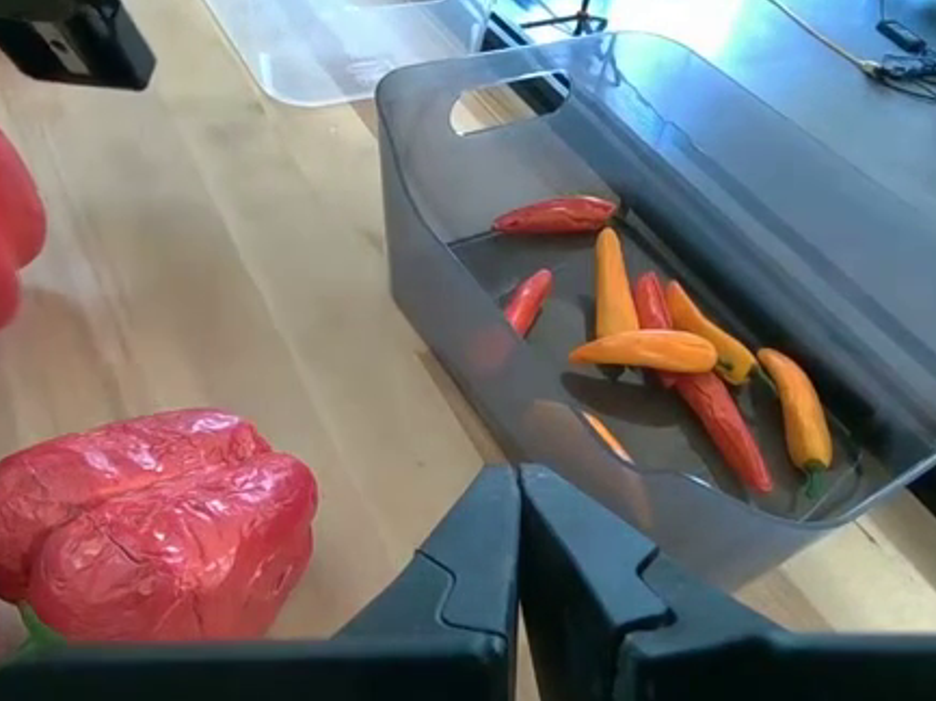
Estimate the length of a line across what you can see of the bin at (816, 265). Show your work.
Physical size ~ 23.4 cm
Edges: (377, 97), (917, 474)
Size in pixels = sqrt((917 - 377)**2 + (474 - 97)**2) = 659 px
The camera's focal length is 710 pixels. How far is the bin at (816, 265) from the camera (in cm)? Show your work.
Depth = focal length * physical size / size in pixels = 710 * 23.4 / 659 = 25.2 cm
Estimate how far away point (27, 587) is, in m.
0.144
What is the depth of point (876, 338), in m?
0.255
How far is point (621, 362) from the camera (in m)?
0.255
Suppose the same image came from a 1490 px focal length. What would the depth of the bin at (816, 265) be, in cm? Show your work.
Depth = focal length * physical size / size in pixels = 1490 * 23.4 / 659 = 52.9 cm
